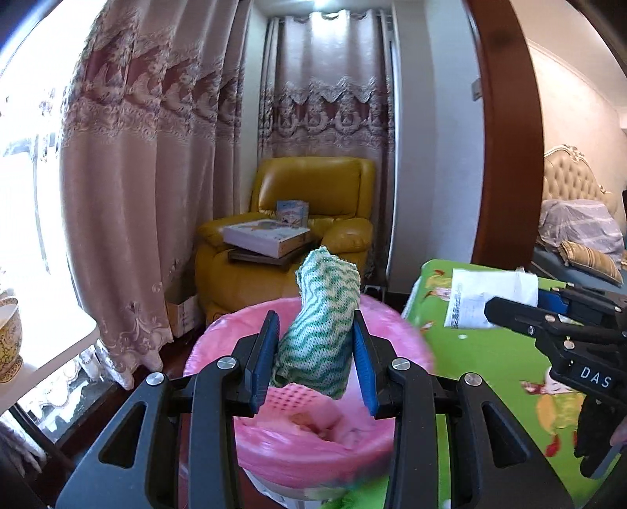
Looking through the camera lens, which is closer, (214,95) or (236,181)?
(214,95)

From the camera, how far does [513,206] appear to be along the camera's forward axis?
2.099 ft

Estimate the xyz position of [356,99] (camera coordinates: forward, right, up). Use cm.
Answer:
(152.6, 30.8, 120.0)

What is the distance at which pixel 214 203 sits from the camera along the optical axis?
1408 mm

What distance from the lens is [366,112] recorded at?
154.2cm

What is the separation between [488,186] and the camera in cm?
65.4

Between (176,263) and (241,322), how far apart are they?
107.9cm

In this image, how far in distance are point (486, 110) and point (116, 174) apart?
53.66 inches

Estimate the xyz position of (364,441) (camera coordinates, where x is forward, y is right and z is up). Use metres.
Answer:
(0.133, 0.034, -0.129)

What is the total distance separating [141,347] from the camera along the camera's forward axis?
805 millimetres

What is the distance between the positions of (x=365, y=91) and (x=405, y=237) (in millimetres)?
1145

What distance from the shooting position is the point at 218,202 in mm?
1425

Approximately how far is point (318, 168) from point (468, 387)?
5.222 feet

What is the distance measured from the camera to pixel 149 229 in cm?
87.6

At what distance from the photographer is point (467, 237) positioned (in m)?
0.852

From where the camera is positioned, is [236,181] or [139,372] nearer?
[139,372]

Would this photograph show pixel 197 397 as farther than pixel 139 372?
No

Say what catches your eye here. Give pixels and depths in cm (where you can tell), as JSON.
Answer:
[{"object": "pink-lined trash bin", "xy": [314, 443], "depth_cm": 12.8}, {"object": "yellow armchair", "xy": [261, 282], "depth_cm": 101.5}, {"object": "curtains", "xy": [149, 157], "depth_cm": 79.2}, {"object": "bed", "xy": [580, 231]}, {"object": "rolled green-and-white zigzag cloth", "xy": [323, 325], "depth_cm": 10.1}, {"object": "table", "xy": [490, 372], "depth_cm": 21.3}]
